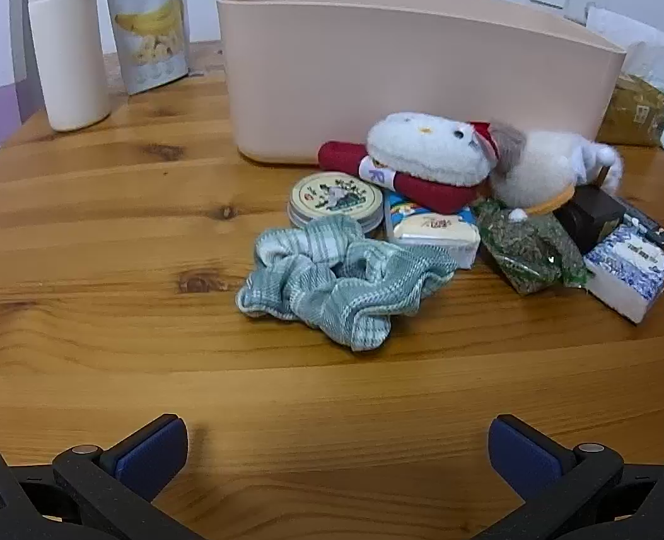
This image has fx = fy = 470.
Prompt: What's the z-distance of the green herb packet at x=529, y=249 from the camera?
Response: 0.226 meters

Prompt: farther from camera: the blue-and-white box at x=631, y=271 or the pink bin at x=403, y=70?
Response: the pink bin

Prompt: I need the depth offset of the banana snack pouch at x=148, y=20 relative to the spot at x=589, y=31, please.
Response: 0.108 meters

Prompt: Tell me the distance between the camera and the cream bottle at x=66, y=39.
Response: 0.331 meters

